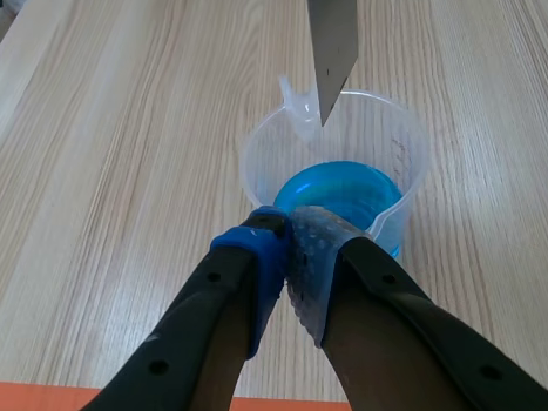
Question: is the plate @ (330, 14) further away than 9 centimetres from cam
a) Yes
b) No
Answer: a) Yes

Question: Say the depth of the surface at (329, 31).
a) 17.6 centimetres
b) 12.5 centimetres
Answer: a) 17.6 centimetres

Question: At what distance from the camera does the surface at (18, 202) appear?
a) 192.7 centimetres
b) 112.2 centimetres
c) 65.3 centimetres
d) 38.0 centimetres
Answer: d) 38.0 centimetres

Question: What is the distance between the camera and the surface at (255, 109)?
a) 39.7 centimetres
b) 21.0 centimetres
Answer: a) 39.7 centimetres

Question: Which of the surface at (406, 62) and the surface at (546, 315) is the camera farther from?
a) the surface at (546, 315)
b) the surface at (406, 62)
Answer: b) the surface at (406, 62)

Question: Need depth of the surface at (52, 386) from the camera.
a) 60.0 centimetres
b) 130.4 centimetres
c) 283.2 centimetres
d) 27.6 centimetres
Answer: d) 27.6 centimetres

